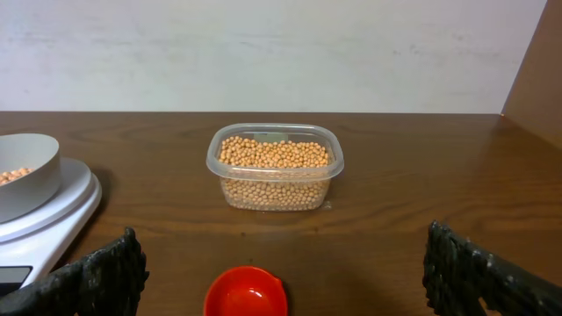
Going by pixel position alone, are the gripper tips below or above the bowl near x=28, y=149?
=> below
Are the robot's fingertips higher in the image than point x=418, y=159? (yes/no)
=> no
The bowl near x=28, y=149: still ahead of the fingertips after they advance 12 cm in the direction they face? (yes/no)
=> yes
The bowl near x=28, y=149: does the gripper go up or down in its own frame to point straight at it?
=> down
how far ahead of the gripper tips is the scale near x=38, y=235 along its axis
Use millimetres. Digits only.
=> 149
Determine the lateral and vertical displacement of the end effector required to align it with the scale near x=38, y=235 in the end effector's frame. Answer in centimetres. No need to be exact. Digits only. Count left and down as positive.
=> (24, 12)
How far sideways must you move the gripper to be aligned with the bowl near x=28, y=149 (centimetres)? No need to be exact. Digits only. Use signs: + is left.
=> 29
